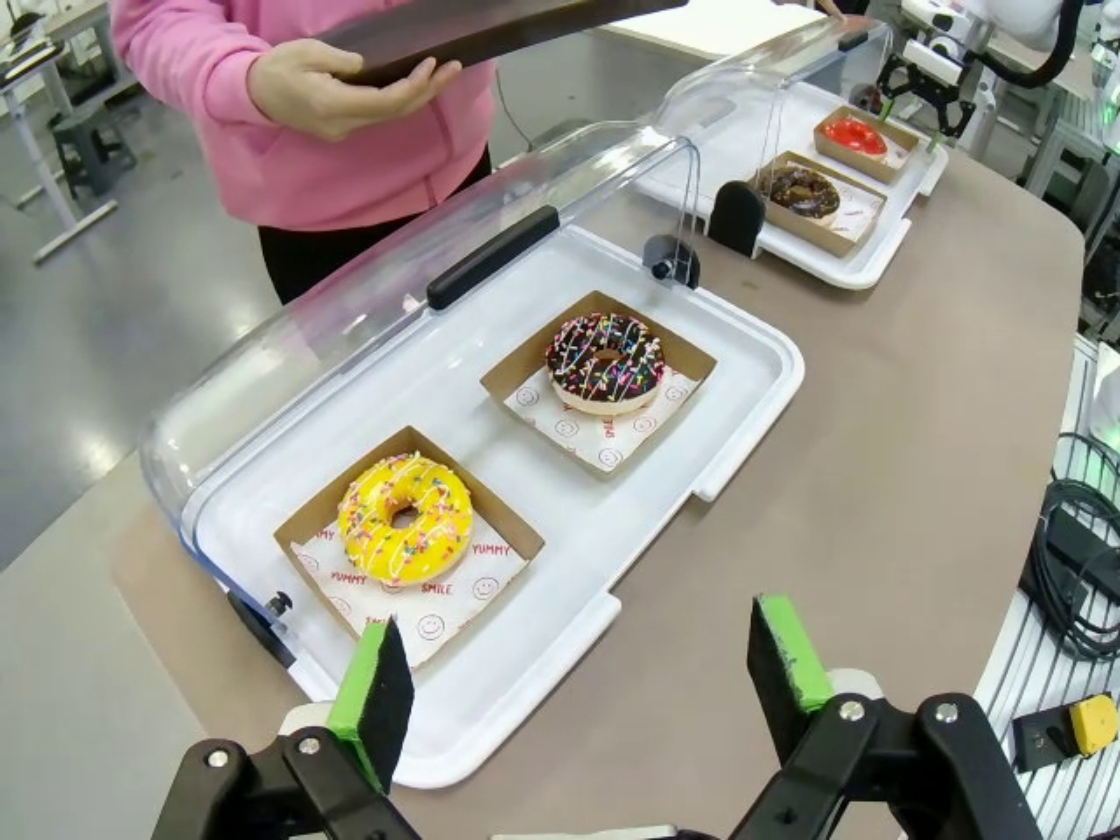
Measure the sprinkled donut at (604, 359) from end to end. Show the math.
Physical size ≈ 9.1 cm
Endpoints: (546, 364), (664, 364)
Size in the image = 664 - 546 = 118 px
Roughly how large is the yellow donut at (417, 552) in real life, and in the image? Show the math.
Physical size ≈ 9.1 cm
Endpoints: (358, 568), (452, 474)
Size in the image = sqrt((452 - 358)^2 + (568 - 474)^2) = 133 px
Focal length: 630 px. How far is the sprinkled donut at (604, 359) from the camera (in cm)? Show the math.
Distance from the camera = focal length * physical size / size in the image = 630 * 9.1 / 118 = 48.6 cm
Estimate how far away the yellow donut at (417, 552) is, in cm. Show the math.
Distance from the camera = focal length * physical size / size in the image = 630 * 9.1 / 133 = 43.1 cm
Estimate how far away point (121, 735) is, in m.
1.047
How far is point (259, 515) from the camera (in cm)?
44.9
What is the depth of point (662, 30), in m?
1.074
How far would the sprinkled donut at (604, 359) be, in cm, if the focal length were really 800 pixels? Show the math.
Distance from the camera = focal length * physical size / size in the image = 800 * 9.1 / 118 = 61.7 cm
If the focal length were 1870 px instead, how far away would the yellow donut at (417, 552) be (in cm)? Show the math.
Distance from the camera = focal length * physical size / size in the image = 1870 * 9.1 / 133 = 127.9 cm
